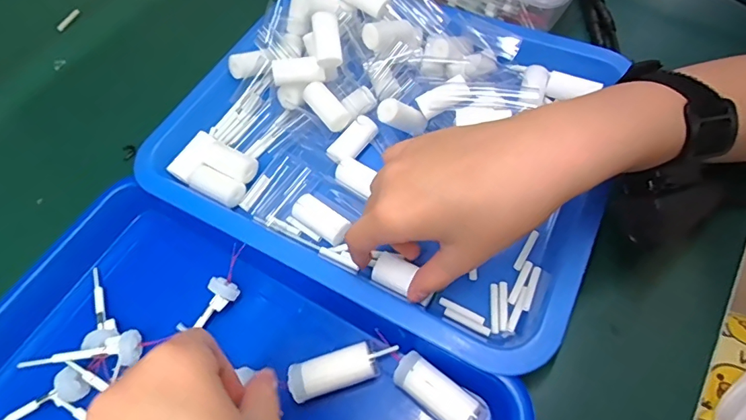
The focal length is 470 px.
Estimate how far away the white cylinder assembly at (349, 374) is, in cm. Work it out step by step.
Endpoints: (287, 387), (399, 348)
Real span ≈ 7.0 cm
Span in pixels = √((399 - 287)² + (387 - 348)²) = 119 px
Distance from the camera = focal length × real span / span in pixels = 470 × 7.0 / 119 = 27.6 cm
